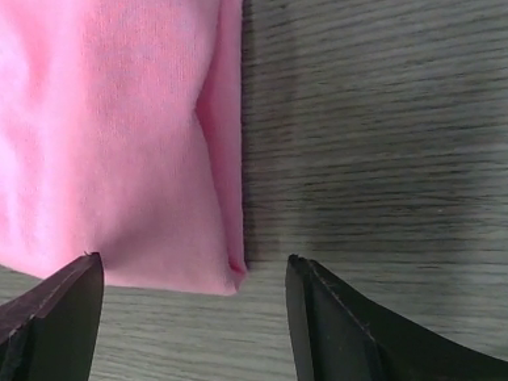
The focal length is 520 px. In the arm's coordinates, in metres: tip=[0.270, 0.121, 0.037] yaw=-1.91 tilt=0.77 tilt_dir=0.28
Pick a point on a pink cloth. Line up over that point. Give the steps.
Pink cloth: at (11, 63)
Going straight down, the gripper lands at: (194, 269)
Offset right in the image ≈ -0.050 m
Offset up in the image ≈ 0.057 m
Image right, in the arm's axes = (cos(yaw), sin(yaw)) = (cos(-1.91), sin(-1.91)) = (-0.333, -0.943)
Image up, in the arm's axes = (-sin(yaw), cos(yaw)) = (0.943, -0.333)
Move = offset right × image right + offset up × image up = -0.050 × (-0.333, -0.943) + 0.057 × (0.943, -0.333) = (0.070, 0.028) m
Target = tip + move = (0.270, 0.121) + (0.070, 0.028) = (0.340, 0.149) m
Length of the move = √(0.070² + 0.028²) = 0.075 m
Lined up already (within 0.02 m)? 0.075 ≥ 0.02, so no
